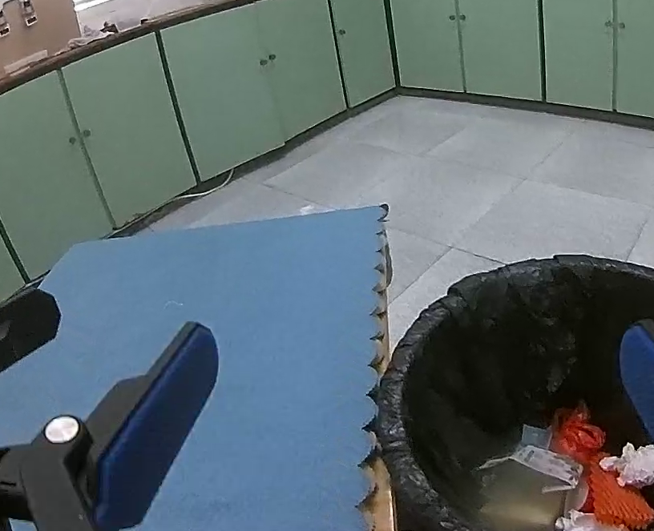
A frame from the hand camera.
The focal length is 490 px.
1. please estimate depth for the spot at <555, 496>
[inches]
18.1
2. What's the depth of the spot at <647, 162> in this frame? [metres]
1.504
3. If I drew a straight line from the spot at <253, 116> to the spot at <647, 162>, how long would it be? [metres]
1.636
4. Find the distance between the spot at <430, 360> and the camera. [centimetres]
45.3
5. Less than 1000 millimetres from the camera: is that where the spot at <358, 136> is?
no
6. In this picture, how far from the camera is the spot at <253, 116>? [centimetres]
207.7
